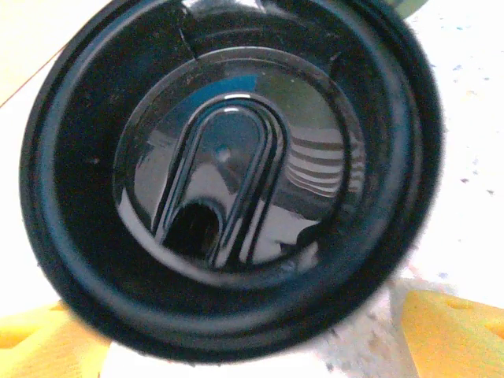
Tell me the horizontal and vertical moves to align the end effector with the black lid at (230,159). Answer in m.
left by 0.007, up by 0.044
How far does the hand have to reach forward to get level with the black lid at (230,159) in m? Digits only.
0.009
